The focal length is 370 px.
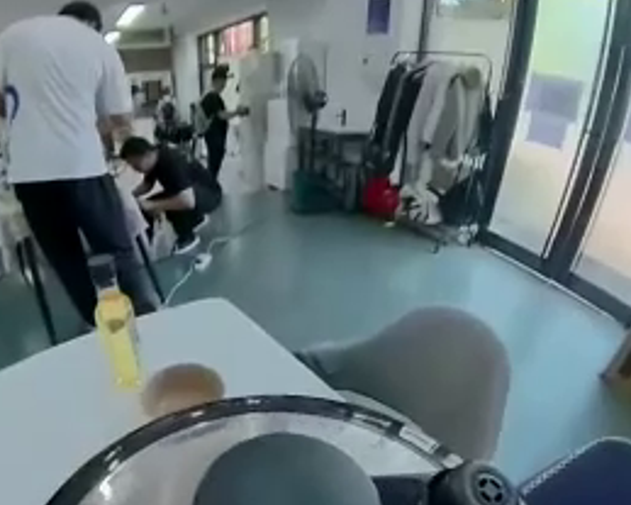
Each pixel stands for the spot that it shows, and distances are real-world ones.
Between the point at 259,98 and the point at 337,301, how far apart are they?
4.205 metres

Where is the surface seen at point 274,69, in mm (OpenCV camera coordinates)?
(-565, -2770, 5580)

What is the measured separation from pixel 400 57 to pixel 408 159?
128.6cm

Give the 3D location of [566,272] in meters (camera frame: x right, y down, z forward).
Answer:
(2.443, 0.066, 3.357)

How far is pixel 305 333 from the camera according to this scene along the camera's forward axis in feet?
7.686

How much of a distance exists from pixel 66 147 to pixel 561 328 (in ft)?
11.152

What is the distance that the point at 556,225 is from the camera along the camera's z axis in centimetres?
341.4

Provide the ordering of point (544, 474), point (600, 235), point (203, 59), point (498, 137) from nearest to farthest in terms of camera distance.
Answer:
point (544, 474)
point (600, 235)
point (498, 137)
point (203, 59)

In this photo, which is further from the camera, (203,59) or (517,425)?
(203,59)

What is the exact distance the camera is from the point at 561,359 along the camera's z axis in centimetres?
232.3

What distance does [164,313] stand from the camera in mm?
800

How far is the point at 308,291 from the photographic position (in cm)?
285.8

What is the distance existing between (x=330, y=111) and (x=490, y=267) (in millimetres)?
3156

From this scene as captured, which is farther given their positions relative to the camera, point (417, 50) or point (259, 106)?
point (259, 106)

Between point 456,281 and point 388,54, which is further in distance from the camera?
point 388,54

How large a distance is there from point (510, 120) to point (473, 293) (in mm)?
1892

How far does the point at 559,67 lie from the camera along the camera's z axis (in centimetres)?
317.5

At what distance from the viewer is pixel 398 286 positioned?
9.976 ft

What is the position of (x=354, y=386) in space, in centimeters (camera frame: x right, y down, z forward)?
(10.3, 32.8, 87.7)

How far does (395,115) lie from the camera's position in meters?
4.084

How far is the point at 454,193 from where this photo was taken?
392.6 cm

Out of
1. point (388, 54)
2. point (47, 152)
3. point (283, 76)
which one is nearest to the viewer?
point (47, 152)

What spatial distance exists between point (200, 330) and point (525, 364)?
2280 mm
